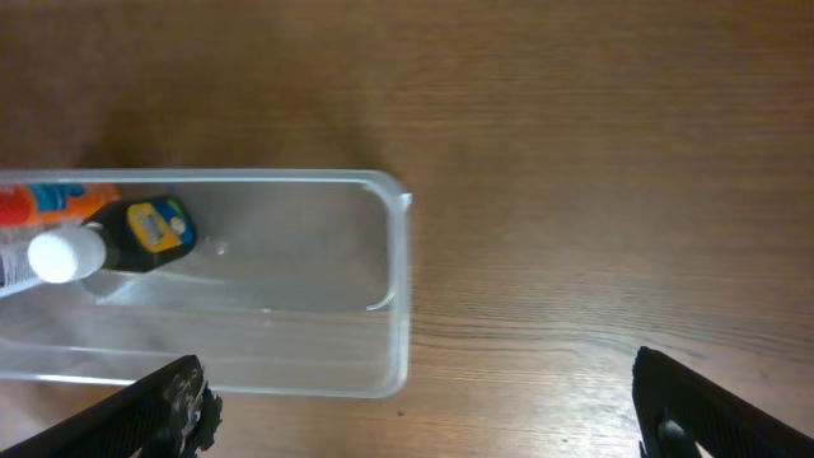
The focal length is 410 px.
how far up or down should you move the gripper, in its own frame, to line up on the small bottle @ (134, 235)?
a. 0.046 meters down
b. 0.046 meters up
a
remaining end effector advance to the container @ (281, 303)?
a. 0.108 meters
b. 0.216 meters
b
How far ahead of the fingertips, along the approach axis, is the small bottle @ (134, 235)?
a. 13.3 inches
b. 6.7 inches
b
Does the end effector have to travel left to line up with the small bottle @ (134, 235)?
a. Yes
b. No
a
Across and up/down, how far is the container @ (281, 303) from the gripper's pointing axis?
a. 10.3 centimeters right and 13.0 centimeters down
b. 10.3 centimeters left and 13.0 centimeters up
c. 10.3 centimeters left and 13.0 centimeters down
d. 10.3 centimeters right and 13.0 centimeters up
c
